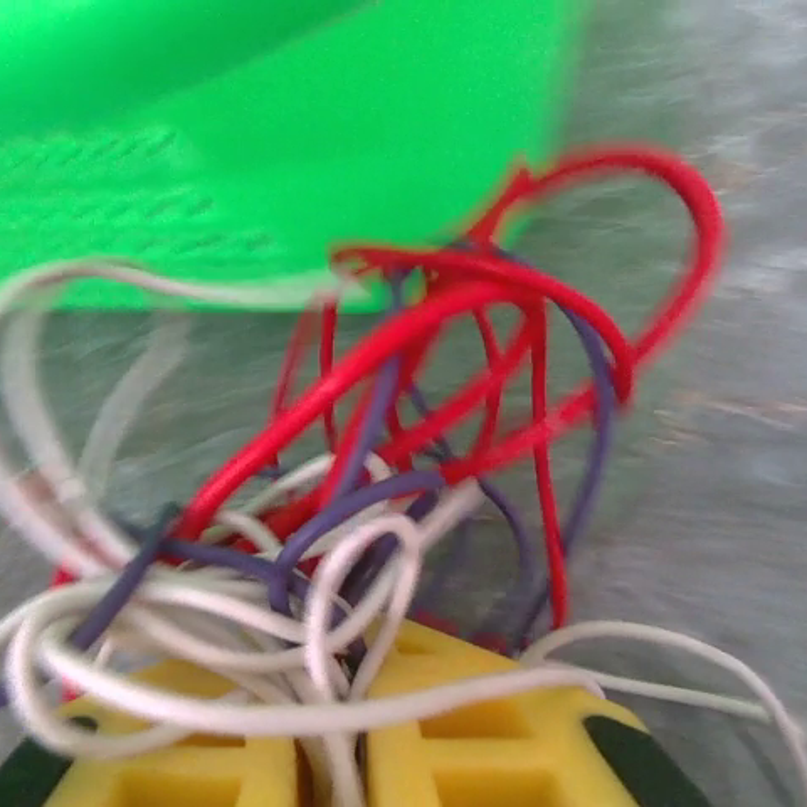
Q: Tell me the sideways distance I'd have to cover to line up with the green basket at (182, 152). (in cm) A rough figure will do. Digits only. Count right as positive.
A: -2
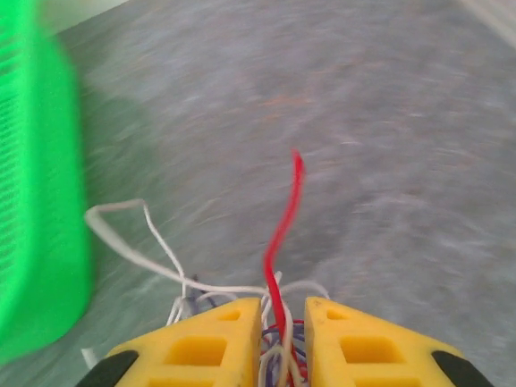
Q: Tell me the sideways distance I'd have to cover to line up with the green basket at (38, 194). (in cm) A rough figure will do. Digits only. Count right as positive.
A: -14
